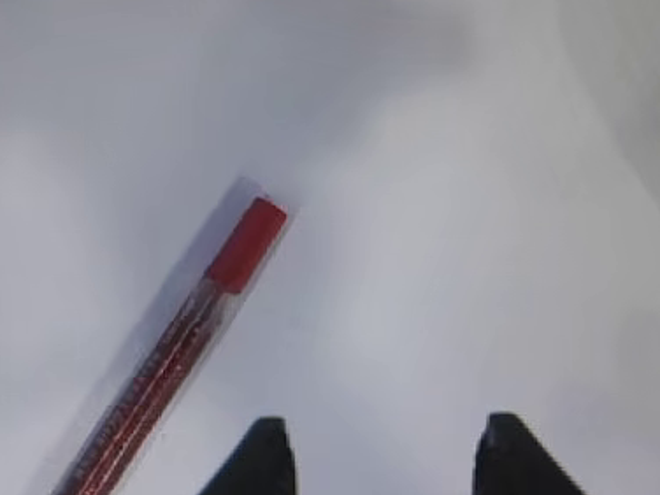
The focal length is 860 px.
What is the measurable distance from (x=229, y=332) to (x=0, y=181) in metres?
0.087

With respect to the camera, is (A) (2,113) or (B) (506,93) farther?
(B) (506,93)

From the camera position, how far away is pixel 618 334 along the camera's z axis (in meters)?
0.339

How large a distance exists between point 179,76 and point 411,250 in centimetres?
10.1

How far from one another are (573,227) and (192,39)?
0.519ft

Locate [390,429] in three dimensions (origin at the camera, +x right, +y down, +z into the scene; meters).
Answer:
(0.022, 0.067, 0.316)

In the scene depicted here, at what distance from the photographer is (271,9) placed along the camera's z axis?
0.300 m

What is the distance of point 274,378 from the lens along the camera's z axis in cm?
30.5

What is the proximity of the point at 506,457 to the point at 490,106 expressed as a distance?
0.237m

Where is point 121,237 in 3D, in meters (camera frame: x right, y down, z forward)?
(-0.068, -0.003, 0.291)

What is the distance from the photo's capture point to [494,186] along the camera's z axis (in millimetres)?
323

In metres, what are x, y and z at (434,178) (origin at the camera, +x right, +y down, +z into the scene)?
(0.039, -0.026, 0.317)

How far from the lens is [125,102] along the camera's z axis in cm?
29.0

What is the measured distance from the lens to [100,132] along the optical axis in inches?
11.34

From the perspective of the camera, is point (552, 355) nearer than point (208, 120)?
No

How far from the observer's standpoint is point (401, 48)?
12.27 inches

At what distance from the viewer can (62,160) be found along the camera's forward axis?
11.24 inches

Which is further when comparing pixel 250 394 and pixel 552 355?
pixel 552 355

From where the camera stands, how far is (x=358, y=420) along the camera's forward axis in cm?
31.3

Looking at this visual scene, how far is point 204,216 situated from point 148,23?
2.59 inches

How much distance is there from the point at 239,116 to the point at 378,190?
0.055 metres
